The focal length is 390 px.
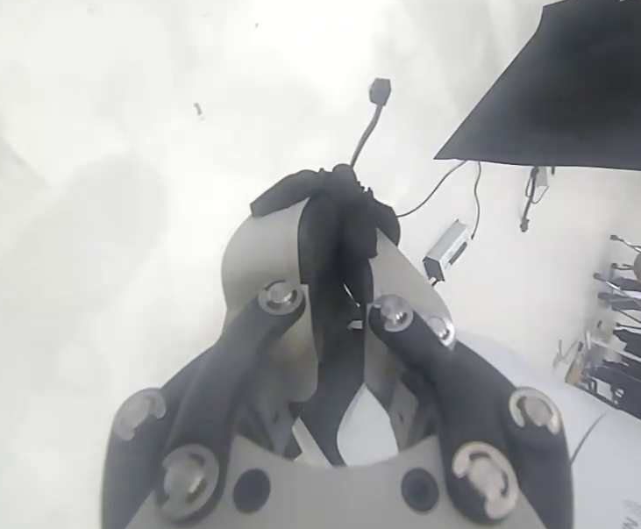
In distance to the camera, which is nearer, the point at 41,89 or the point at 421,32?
the point at 41,89

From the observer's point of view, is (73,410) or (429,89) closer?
(73,410)

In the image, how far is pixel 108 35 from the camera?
0.727 ft

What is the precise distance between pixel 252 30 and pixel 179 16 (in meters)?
0.053

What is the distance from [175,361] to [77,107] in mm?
190

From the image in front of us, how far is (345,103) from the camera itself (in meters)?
0.343

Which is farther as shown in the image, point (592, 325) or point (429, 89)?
point (592, 325)

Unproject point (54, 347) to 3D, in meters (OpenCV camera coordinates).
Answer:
(-0.163, 0.048, 0.265)

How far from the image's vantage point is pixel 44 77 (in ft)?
0.697

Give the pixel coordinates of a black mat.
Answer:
[595, 85]

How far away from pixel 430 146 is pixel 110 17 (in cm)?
33.8

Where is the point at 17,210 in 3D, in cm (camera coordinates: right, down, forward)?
(-16.7, -3.3, 22.8)

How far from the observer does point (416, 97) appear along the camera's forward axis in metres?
0.401

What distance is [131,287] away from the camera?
0.280 m

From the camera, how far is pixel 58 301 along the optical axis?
10.10 inches

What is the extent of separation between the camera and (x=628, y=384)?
12.031ft

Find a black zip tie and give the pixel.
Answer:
(367, 128)

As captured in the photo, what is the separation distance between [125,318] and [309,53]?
0.804ft

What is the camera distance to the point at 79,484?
30.4 centimetres
